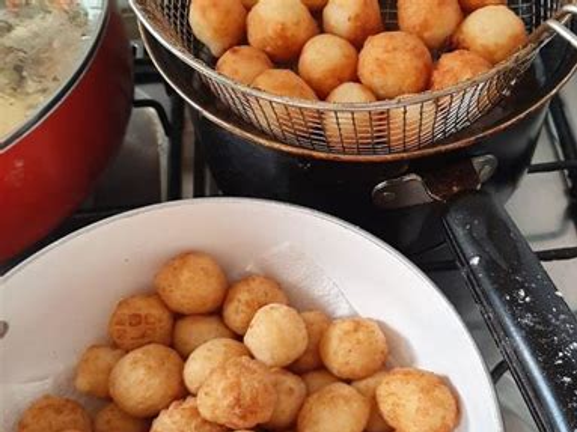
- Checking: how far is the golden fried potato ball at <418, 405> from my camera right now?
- about 62 centimetres
